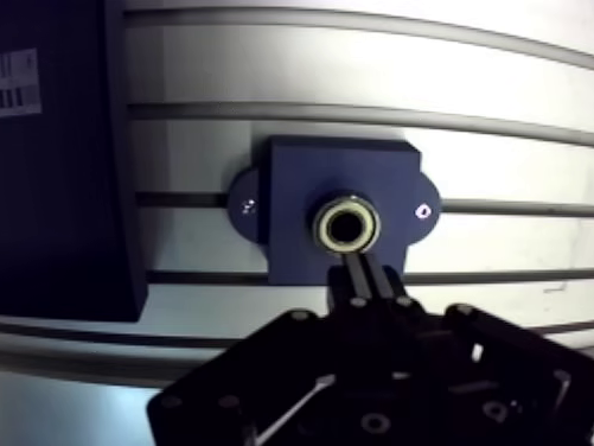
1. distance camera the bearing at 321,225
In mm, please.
222mm.
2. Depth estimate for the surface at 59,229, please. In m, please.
0.238m.
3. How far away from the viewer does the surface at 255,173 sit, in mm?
233mm.
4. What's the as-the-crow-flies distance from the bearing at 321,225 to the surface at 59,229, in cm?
15.0cm.
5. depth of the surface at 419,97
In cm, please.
23.1cm.
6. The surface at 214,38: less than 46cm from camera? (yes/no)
Yes.
